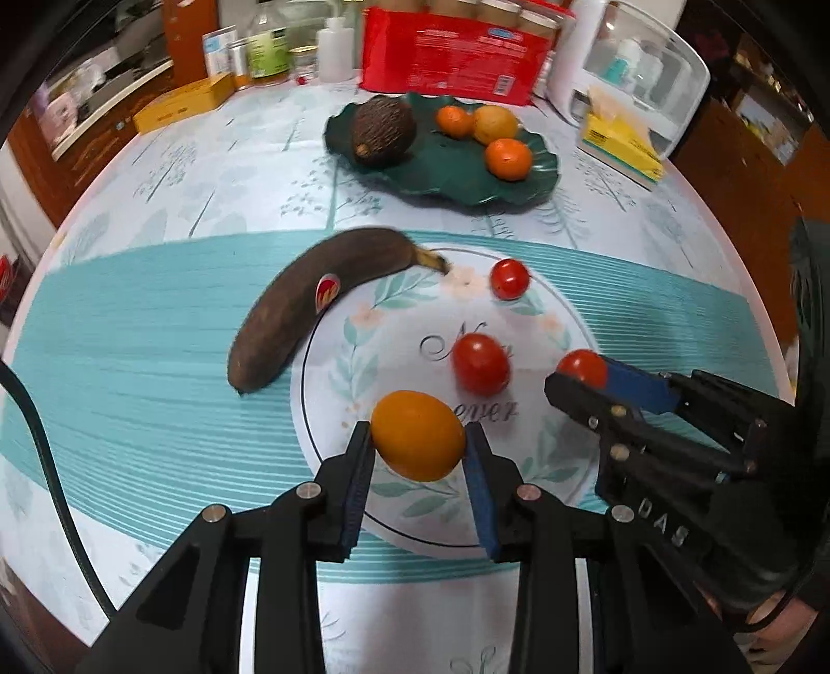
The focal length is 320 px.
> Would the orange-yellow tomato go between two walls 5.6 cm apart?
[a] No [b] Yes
[b]
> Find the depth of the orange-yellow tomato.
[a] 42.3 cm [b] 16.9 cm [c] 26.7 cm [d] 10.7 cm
[d]
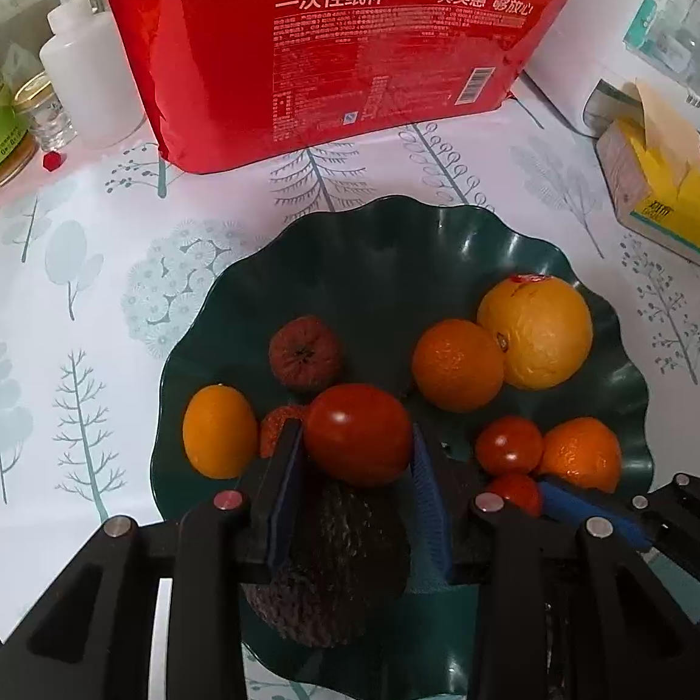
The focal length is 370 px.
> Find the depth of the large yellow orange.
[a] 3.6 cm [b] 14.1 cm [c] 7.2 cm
[b]
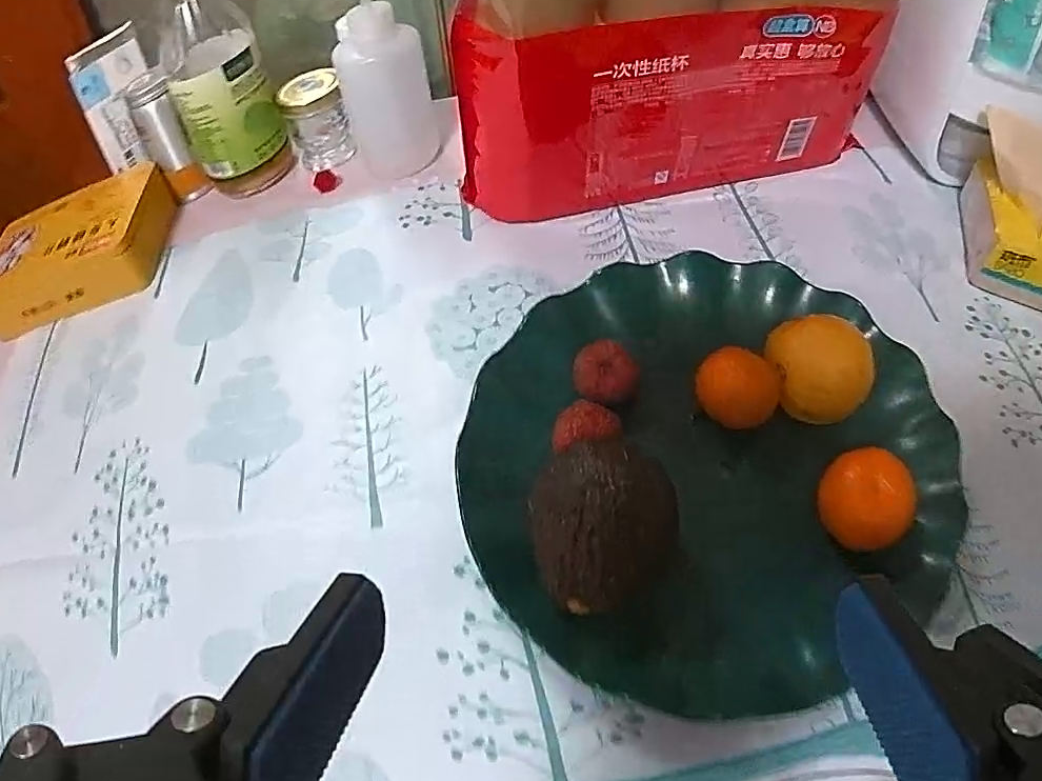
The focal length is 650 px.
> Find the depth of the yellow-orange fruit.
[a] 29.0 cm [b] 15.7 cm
[a]
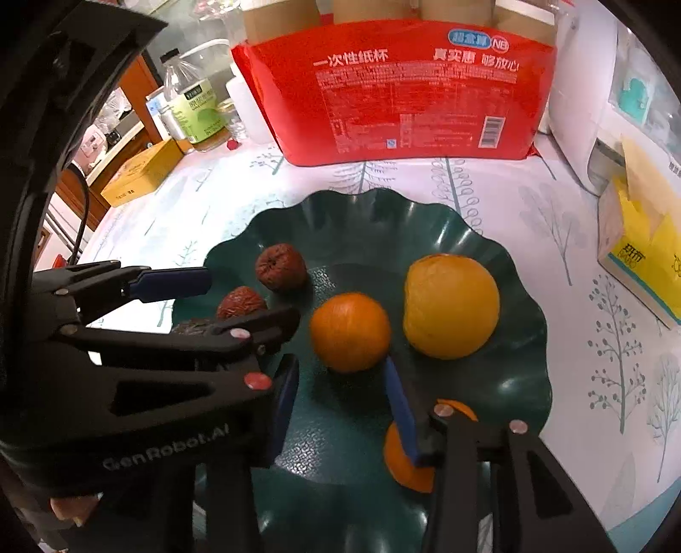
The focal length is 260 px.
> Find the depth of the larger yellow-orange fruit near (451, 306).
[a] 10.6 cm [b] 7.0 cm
[a]
